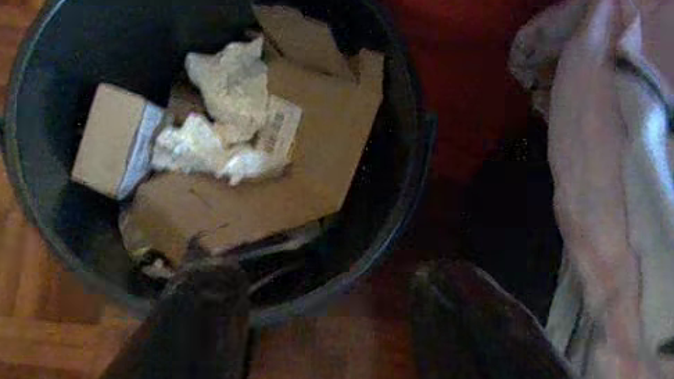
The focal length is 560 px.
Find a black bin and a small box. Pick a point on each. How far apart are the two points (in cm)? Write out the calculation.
Black bin: pixel (57, 214), depth ≈ 39.3 cm
Small box: pixel (114, 140), depth ≈ 44.1 cm
Difference in the image plane ≈ 6.5 cm
Depth difference = 44.1 - 39.3 = 4.8 cm
Distance = √(difference in the image plane² + depth difference²) = √(6.5² + 4.8²) = 8.1 cm
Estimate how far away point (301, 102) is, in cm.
49.2
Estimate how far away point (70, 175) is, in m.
0.44
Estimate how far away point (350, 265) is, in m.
0.39
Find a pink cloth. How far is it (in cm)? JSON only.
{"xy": [638, 236], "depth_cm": 30.8}
